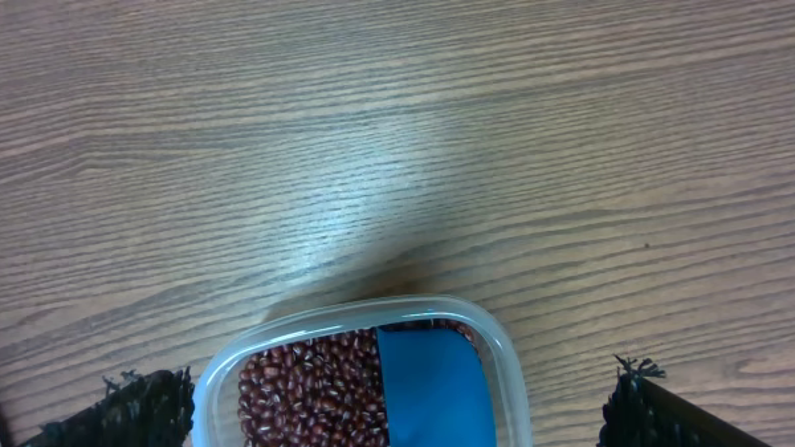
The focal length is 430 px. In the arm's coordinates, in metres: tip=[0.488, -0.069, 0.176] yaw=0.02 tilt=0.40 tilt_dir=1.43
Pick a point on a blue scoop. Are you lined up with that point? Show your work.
Blue scoop: at (441, 430)
Going straight down, the gripper lands at: (389, 302)
Error right in the image ≈ 0.023 m
Error up in the image ≈ -0.051 m
Image right, in the arm's axes = (cos(yaw), sin(yaw)) = (cos(0.02), sin(0.02)) = (1.000, 0.020)
Image up, in the arm's axes = (-sin(yaw), cos(yaw)) = (-0.020, 1.000)
Move = error right × image right + error up × image up = 0.023 × (1.000, 0.020) + (-0.051) × (-0.020, 1.000) = (0.024, -0.051) m
New position = tip + move = (0.488, -0.069) + (0.024, -0.051) = (0.512, -0.120) m
Distance to move = √(0.024² + (-0.051)²) = 0.056 m
Lined up (within 0.02 m)? 0.056 ≥ 0.02, so no
